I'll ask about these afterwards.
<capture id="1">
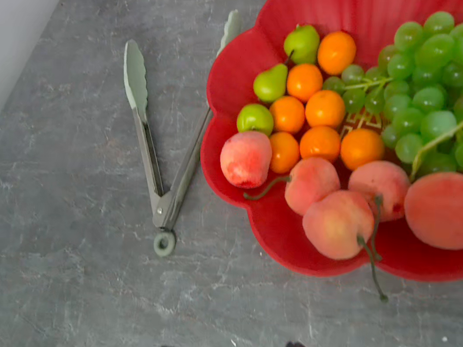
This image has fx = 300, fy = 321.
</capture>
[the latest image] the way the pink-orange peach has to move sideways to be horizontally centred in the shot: left.
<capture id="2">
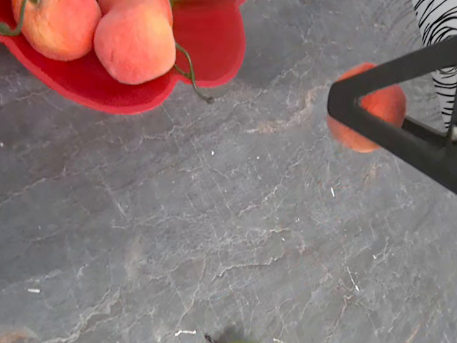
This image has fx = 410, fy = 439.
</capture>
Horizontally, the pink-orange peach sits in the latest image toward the left.
